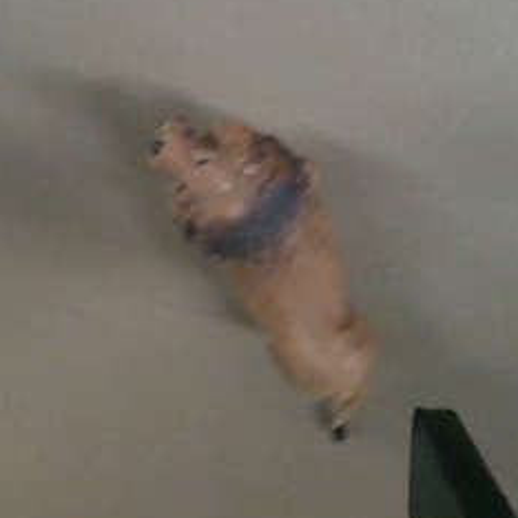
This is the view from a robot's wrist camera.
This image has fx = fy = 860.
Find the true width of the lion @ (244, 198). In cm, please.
3.0 cm.
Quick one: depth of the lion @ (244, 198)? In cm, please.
19.1 cm.
